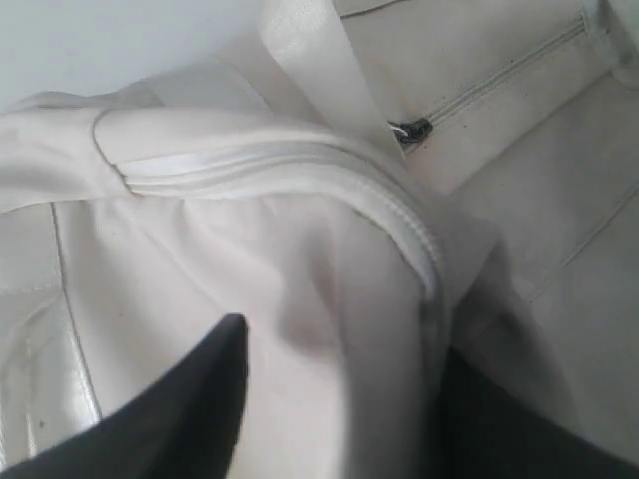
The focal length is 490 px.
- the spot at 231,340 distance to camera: 101mm
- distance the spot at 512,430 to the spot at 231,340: 54mm
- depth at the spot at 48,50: 274mm
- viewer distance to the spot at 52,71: 271mm
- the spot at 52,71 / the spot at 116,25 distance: 46mm
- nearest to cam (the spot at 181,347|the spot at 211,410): the spot at 211,410
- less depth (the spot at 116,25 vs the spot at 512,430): the spot at 512,430
